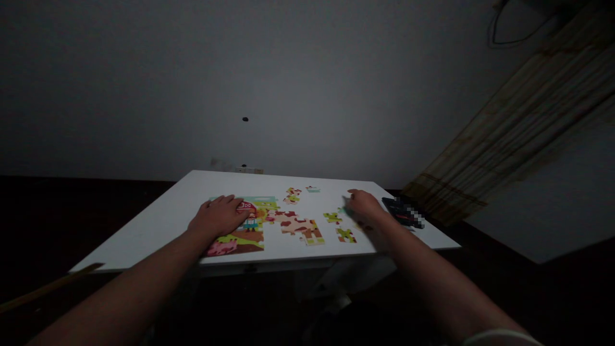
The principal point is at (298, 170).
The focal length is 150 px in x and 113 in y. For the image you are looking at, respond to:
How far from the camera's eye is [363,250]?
0.379 m

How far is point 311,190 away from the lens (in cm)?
61.6

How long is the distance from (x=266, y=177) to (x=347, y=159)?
1385mm

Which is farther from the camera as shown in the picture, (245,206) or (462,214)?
(462,214)

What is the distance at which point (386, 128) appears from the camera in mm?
1565

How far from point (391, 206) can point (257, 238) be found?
1.554 ft

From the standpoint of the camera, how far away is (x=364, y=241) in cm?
40.2

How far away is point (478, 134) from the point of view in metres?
1.424

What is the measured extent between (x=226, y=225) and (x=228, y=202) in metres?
0.093

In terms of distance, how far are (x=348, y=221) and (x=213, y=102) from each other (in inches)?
52.89

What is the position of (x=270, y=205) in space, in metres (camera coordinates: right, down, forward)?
(-0.090, 0.149, 0.481)

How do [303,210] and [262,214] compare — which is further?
[303,210]

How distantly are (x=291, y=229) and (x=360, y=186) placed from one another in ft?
1.504

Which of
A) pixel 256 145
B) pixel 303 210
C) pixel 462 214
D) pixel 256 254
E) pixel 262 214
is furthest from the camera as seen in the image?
pixel 462 214

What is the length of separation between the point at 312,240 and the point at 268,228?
121 millimetres

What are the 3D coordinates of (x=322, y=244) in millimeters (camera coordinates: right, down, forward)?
(62, 244, 372)

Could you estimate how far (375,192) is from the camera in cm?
64.3

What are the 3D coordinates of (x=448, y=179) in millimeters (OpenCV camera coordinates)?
(1669, 126, 1641)

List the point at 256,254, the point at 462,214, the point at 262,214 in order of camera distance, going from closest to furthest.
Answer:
1. the point at 256,254
2. the point at 262,214
3. the point at 462,214

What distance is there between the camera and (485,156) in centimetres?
141.8

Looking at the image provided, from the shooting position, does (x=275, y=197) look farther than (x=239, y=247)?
Yes

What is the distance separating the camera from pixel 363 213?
0.433m

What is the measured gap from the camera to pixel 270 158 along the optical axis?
1456 mm
